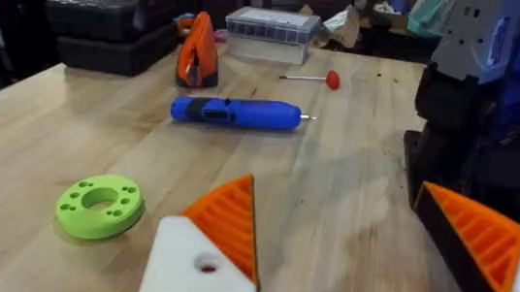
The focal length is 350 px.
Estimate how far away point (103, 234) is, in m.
0.36
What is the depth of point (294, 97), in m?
0.68
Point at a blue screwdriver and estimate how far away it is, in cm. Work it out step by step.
Location: (240, 113)
Opposite edges: (171, 108), (315, 117)
Size in pixels = sqrt((315 - 171)^2 + (117 - 108)^2) = 144 px
Actual size ≈ 24.2 cm
Distance = focal length * actual size / size in pixels = 350 * 24.2 / 144 = 58.8 cm
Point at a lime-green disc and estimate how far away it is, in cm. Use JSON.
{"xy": [99, 205], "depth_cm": 40.3}
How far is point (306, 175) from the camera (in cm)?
47.7
